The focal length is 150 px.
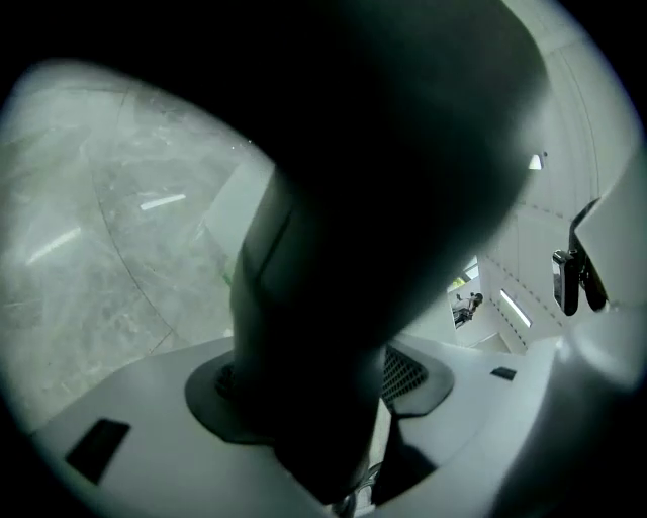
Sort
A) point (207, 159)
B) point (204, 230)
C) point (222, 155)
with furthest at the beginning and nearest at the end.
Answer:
point (222, 155), point (207, 159), point (204, 230)

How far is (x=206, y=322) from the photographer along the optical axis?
0.340 m

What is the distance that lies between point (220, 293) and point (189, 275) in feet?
0.350

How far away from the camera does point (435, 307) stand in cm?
40.7

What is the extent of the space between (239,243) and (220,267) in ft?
0.330

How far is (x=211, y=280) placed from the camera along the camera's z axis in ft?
1.322

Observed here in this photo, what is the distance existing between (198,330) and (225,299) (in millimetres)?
123

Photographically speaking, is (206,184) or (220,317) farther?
(206,184)

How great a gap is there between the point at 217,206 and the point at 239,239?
0.134 meters

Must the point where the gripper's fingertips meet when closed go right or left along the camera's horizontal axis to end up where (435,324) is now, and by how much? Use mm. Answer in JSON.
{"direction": "right", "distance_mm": 378}

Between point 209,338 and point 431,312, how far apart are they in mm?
658

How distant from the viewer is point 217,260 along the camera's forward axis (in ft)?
1.462

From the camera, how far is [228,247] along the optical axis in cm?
47.8

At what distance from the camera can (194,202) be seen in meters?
0.438

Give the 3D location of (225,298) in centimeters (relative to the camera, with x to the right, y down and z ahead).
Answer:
(-29.8, 13.0, 41.9)

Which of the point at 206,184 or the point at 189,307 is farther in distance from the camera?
the point at 206,184

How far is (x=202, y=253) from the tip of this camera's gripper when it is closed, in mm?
492

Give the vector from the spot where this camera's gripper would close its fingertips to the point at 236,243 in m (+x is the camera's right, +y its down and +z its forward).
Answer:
(-0.293, -0.098, 0.355)

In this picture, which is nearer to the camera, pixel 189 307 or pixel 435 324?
pixel 189 307

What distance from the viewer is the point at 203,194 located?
48.1 cm

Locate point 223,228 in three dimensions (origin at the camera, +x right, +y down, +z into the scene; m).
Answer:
(-0.327, -0.095, 0.453)

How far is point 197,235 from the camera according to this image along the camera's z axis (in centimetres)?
41.4

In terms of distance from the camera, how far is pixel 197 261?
38.6cm

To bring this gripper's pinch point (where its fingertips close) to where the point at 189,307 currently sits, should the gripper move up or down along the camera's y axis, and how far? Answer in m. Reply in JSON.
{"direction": "down", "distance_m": 0.079}

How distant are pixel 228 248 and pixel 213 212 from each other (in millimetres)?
133

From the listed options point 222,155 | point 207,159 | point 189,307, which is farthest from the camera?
point 222,155

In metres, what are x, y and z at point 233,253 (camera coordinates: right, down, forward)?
(-0.308, -0.012, 0.484)
